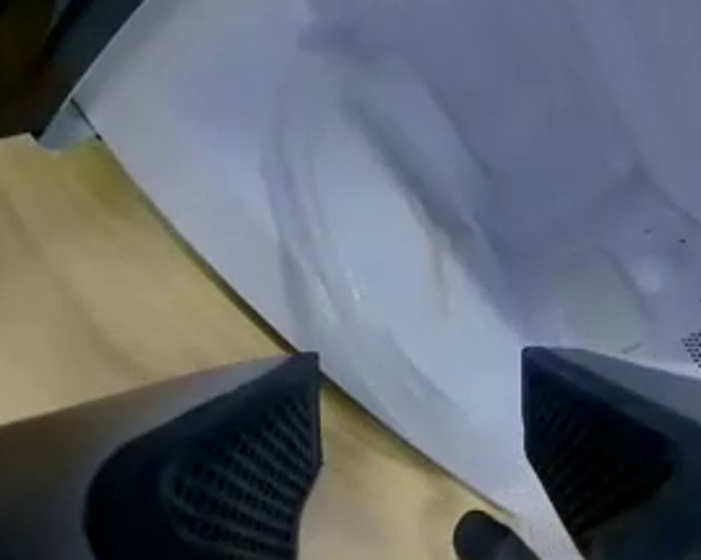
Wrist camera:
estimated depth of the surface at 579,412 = 72 mm
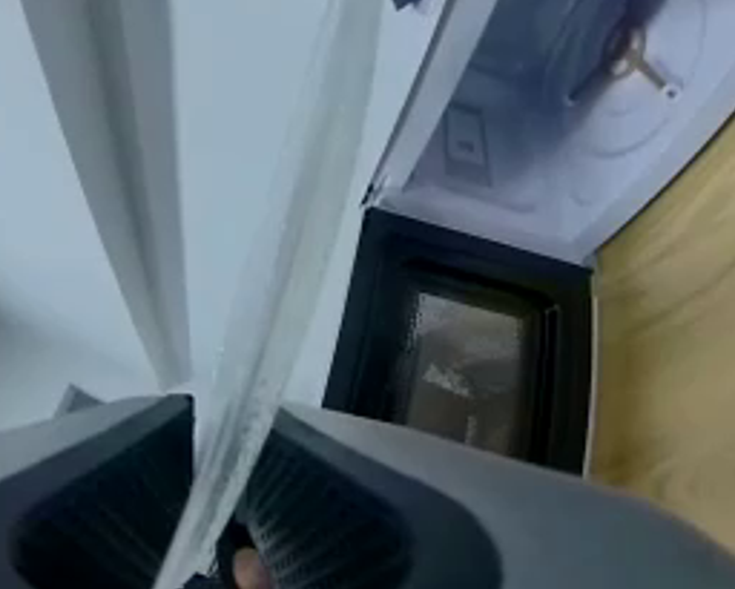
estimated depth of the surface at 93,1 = 454 mm
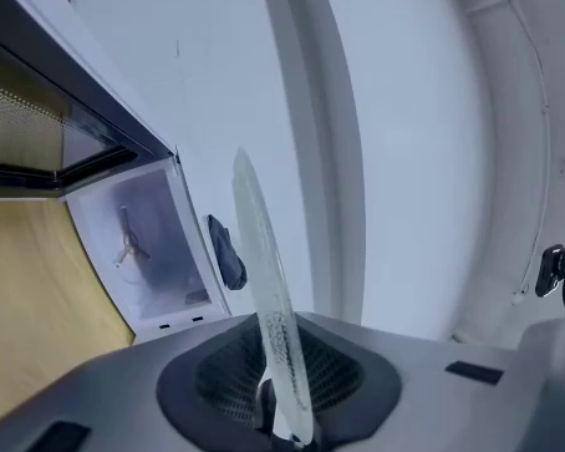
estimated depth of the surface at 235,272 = 391 mm
